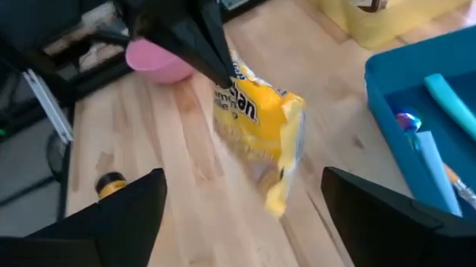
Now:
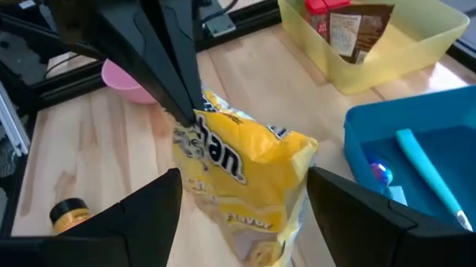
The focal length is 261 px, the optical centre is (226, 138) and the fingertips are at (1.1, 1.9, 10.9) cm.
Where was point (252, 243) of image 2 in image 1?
[264, 169]
